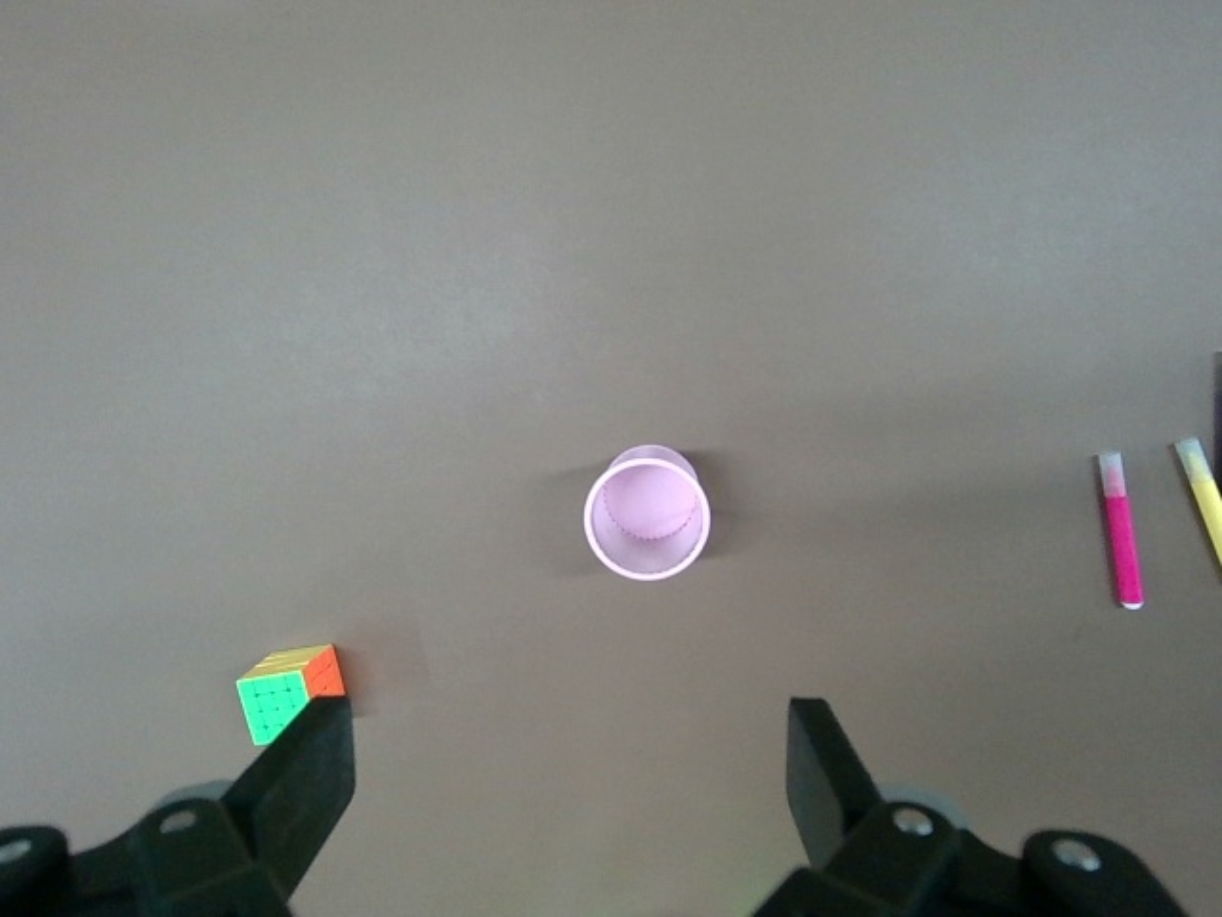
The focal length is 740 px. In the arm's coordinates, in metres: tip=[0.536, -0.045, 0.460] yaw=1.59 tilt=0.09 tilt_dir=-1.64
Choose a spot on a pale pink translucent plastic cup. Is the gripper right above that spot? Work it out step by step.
Pale pink translucent plastic cup: at (646, 507)
Going straight down, the gripper lands at: (655, 498)
Error right in the picture ~ -0.007 m
Error up in the picture ~ -0.007 m
Picture right, in the arm's axes = (cos(yaw), sin(yaw)) = (cos(1.59), sin(1.59)) = (-0.019, 1.000)
Picture up, in the arm's axes = (-sin(yaw), cos(yaw)) = (-1.000, -0.019)
Move = error right * picture right + error up * picture up = -0.007 * (-0.019, 1.000) + (-0.007) * (-1.000, -0.019) = (0.007, -0.007) m
Target = tip + move = (0.536, -0.045) + (0.007, -0.007) = (0.543, -0.052) m
Length of the move = sqrt(0.007**2 + (-0.007)**2) = 0.010 m
Lined up (within 0.02 m)? 0.010 < 0.02, so yes
